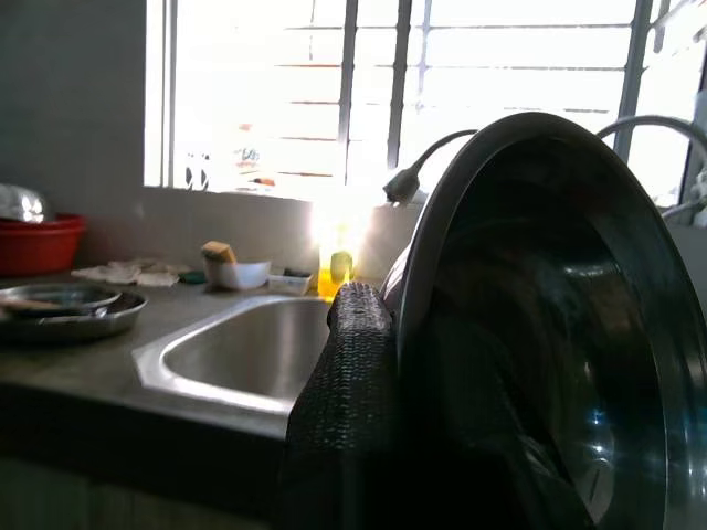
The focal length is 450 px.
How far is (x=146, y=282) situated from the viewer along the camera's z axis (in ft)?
2.817

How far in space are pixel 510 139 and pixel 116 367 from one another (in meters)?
0.471

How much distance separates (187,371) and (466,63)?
90.4 cm

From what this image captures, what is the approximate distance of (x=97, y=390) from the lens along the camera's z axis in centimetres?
40.0

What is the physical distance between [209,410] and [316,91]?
2.712 ft

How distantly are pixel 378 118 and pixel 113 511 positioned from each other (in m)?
0.854

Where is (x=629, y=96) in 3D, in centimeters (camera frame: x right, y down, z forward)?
(60.6, -36.0, 97.1)

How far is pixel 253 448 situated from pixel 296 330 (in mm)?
475

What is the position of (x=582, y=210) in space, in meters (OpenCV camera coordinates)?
(0.082, -0.018, 0.158)

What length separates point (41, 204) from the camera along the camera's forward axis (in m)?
0.876

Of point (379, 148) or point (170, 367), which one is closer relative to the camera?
point (170, 367)

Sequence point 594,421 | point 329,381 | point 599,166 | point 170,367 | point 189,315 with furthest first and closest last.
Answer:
point 189,315 → point 170,367 → point 594,421 → point 599,166 → point 329,381

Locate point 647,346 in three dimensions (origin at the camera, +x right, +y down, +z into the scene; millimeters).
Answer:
(111, 32, 167)

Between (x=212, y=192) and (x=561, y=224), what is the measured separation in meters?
0.893

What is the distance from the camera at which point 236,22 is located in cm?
104.4

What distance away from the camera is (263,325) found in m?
0.763

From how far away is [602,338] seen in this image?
173 millimetres

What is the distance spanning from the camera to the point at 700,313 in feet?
0.515

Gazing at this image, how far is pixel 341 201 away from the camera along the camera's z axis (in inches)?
35.45

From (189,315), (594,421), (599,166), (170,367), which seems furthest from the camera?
(189,315)

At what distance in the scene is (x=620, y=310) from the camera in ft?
0.560

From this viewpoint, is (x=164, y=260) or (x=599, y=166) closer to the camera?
(x=599, y=166)

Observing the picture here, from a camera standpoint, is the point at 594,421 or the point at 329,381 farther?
the point at 594,421
